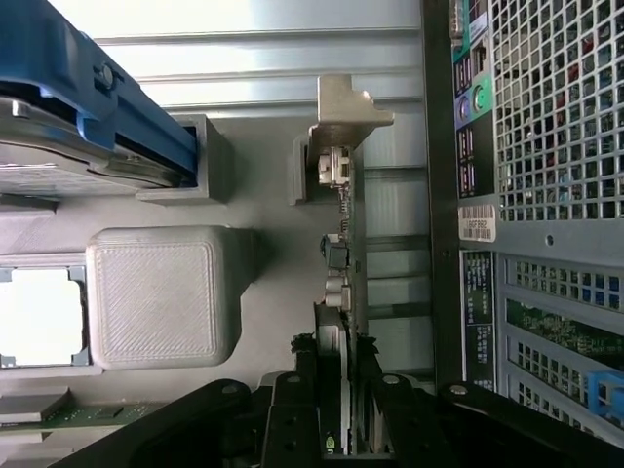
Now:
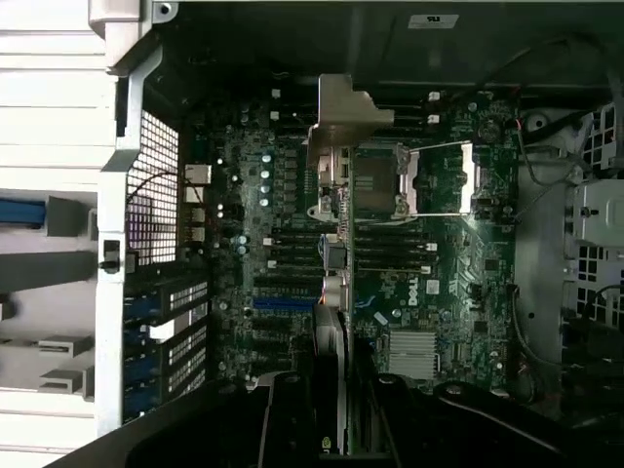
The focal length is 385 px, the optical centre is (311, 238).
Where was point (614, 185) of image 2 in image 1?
out of view
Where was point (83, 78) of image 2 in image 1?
out of view
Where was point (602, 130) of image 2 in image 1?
out of view
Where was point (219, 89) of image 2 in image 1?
out of view
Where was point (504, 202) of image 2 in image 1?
out of view
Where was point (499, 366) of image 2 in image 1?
out of view
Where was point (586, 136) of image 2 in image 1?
out of view
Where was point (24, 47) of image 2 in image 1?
out of view
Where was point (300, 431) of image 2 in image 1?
on the gripper
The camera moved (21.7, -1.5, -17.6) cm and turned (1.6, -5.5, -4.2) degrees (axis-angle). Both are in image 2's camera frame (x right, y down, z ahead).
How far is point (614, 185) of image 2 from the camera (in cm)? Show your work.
Same point in image 1: out of view, so can't triangulate
Depth ~ 27.0 cm
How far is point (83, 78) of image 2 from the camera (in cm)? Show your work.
Same point in image 1: out of view, so can't triangulate
Depth ~ 39.5 cm
